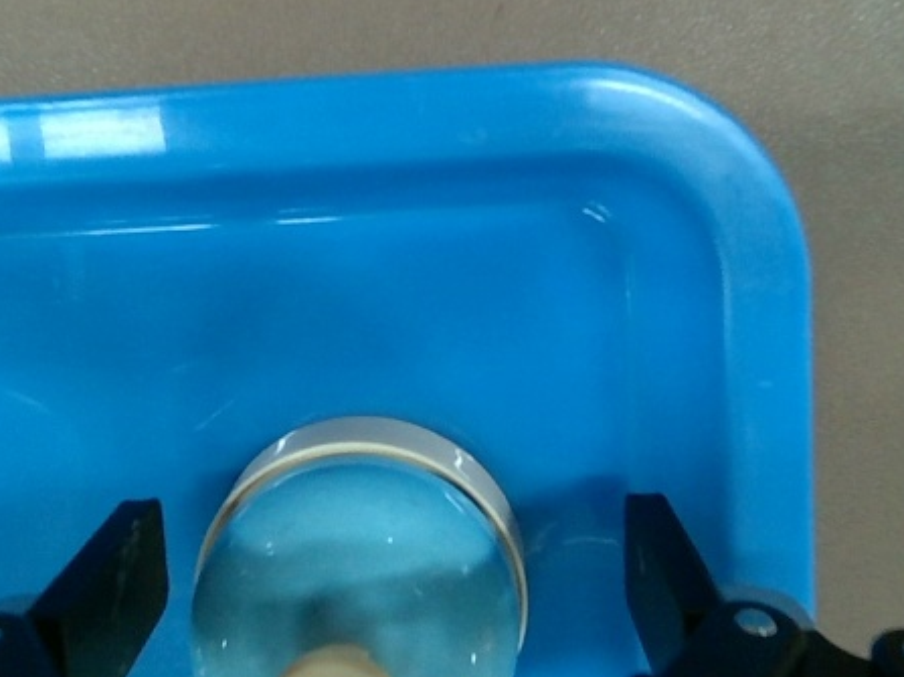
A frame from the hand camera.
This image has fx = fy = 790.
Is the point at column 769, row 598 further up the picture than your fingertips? No
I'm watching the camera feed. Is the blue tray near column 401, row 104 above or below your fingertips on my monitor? Above
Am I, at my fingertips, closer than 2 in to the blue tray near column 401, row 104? No
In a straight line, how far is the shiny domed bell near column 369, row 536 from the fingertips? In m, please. 0.036
